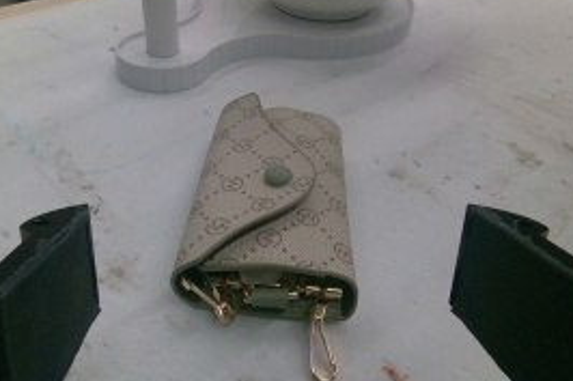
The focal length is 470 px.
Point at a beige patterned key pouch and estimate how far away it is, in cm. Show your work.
Location: (266, 252)
Endpoints: (193, 209), (352, 257)
Apparent size = sqrt((352 - 193)^2 + (257 - 209)^2) = 166 px
Actual size: about 6.0 cm
Distance from the camera = focal length * actual size / apparent size = 470 * 6.0 / 166 = 17.0 cm
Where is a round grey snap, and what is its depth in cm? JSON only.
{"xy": [278, 175], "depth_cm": 17.8}
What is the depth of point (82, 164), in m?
0.23
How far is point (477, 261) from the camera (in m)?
0.10
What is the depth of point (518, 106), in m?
0.28
